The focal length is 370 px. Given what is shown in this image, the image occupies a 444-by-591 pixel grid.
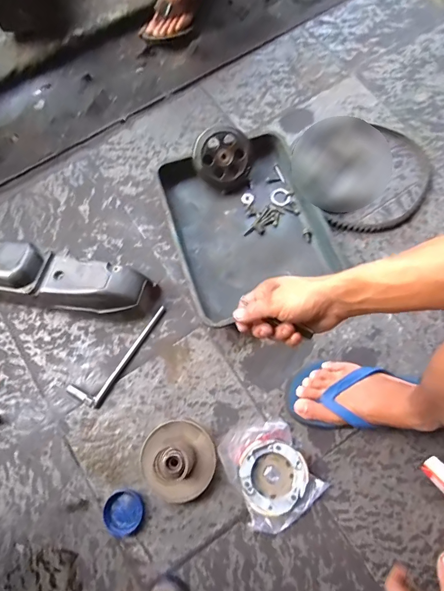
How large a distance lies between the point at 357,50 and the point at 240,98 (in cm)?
29.2

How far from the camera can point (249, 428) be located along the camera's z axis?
61.9cm

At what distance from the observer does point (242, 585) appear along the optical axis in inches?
21.97

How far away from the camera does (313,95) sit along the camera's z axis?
2.647 feet

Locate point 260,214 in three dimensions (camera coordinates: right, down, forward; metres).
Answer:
(0.077, -0.160, 0.729)

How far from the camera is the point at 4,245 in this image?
0.64m

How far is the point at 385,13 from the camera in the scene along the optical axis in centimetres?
86.3

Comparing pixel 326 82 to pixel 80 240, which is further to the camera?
pixel 326 82

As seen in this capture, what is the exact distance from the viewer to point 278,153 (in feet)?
2.44

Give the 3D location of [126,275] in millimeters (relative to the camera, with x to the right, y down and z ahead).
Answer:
(-161, -33, 632)

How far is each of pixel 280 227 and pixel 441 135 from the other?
1.318ft

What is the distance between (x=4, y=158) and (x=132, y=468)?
0.73 metres

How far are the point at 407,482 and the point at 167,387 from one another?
41.9 cm

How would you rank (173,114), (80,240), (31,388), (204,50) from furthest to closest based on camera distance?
(204,50) → (173,114) → (80,240) → (31,388)

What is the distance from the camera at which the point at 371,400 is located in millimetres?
563

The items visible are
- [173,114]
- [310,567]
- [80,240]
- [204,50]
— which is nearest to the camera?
[310,567]

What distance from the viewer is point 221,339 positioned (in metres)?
0.67

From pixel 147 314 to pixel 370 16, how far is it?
33.92 inches

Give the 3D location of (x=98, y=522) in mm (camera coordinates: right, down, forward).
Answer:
(-195, 360, 592)

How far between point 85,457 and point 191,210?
0.48 m

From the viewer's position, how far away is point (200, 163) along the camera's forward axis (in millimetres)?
700

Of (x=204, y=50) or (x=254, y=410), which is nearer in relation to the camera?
(x=254, y=410)

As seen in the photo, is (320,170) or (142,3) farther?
(142,3)
